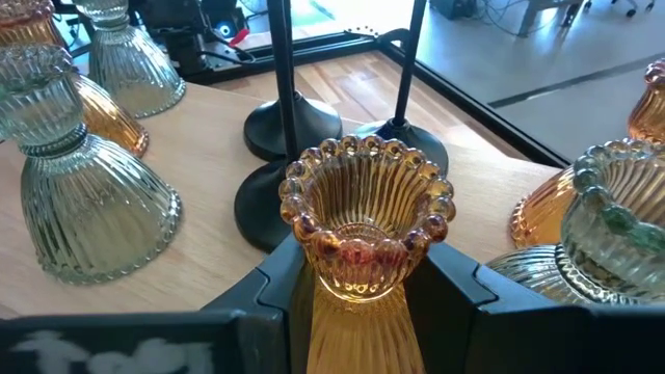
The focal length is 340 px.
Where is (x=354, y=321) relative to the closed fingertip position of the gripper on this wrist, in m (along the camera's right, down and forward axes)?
(-0.003, 0.021, -0.011)

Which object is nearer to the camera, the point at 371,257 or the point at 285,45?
the point at 371,257

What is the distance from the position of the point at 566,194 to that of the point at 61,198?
22.0 centimetres

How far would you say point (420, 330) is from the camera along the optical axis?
0.292 feet

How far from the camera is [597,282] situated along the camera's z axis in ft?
0.320

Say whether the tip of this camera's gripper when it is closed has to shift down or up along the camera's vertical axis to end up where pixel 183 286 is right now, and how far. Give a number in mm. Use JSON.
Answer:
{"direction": "down", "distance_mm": 25}

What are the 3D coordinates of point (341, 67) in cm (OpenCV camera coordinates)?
(1.9, -20.2, 57.8)

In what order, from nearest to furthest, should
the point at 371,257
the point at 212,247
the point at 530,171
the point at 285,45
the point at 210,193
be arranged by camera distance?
1. the point at 371,257
2. the point at 285,45
3. the point at 212,247
4. the point at 210,193
5. the point at 530,171

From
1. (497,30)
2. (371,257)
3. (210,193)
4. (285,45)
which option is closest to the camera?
(371,257)

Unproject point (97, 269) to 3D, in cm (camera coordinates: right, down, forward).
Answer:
(-10.0, 3.6, 14.4)

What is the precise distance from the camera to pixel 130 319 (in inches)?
1.36

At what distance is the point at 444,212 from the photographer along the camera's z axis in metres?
0.074

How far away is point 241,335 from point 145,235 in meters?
0.140

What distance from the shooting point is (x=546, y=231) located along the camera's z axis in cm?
16.2

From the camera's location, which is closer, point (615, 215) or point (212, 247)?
point (615, 215)

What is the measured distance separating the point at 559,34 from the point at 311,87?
303.0 cm

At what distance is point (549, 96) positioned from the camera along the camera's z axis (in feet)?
6.704

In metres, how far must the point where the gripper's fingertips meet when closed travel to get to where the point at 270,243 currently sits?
0.061

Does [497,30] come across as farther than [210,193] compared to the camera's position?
Yes

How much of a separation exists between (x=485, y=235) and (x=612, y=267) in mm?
78

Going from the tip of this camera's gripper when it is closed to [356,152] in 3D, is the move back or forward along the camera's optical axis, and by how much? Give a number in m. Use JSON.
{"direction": "back", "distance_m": 0.026}

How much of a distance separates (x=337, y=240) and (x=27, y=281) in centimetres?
15.4

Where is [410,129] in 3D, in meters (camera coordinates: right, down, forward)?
(0.046, -0.032, 0.193)

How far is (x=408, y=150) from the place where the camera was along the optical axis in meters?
0.080

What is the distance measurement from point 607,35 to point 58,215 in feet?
11.977

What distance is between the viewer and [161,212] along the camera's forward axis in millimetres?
162

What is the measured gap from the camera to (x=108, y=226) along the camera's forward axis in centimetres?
14.4
